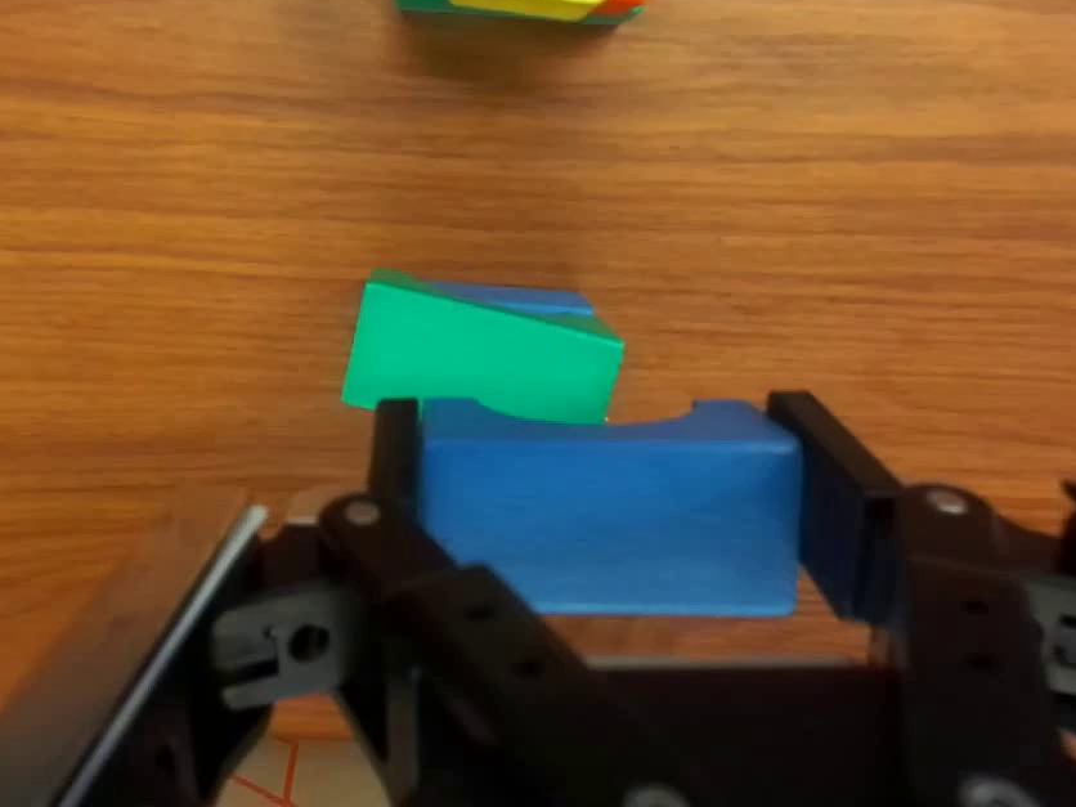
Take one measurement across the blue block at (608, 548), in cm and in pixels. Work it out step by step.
Actual size: about 2.9 cm
Opposite edges: (608, 614), (610, 427)
Size in pixels = sqrt((610 - 608)^2 + (614 - 427)^2) = 187 px
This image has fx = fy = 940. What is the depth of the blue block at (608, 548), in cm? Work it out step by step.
Distance = focal length * actual size / size in pixels = 940 * 2.9 / 187 = 14.6 cm
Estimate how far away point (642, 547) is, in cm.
14.4
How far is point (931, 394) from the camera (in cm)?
27.0
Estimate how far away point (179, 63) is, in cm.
25.4
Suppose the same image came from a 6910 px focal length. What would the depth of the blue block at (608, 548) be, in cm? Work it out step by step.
Distance = focal length * actual size / size in pixels = 6910 * 2.9 / 187 = 107.2 cm
